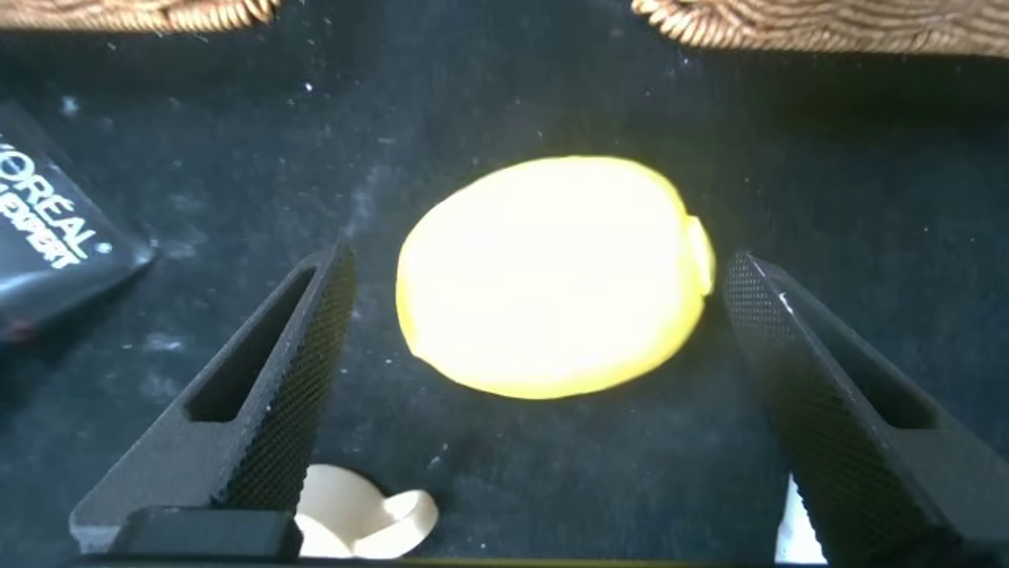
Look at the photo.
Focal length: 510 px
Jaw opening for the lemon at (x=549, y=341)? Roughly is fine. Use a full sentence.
The estimated width of the lemon at (x=549, y=341) is 8 cm.
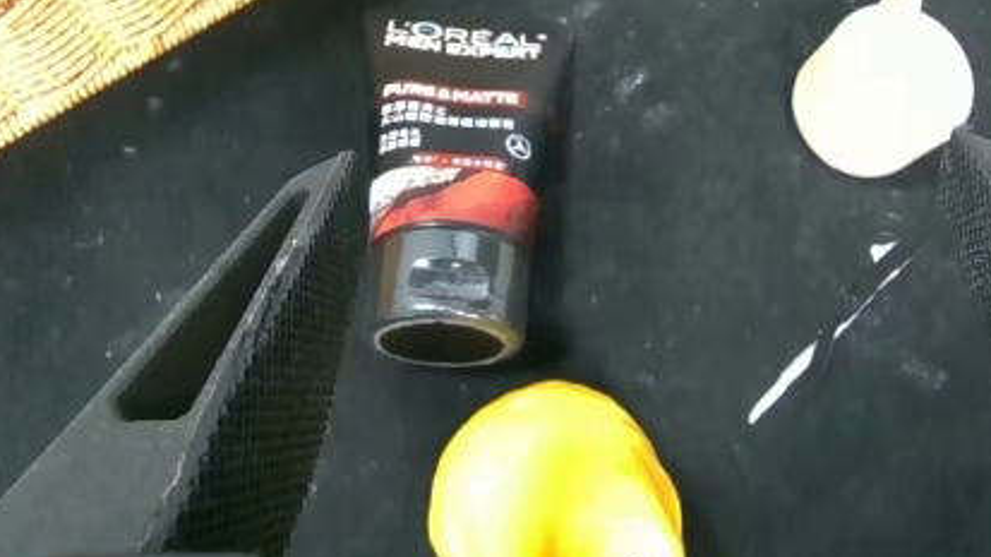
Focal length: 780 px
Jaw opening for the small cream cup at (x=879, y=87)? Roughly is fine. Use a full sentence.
The estimated width of the small cream cup at (x=879, y=87) is 6 cm.
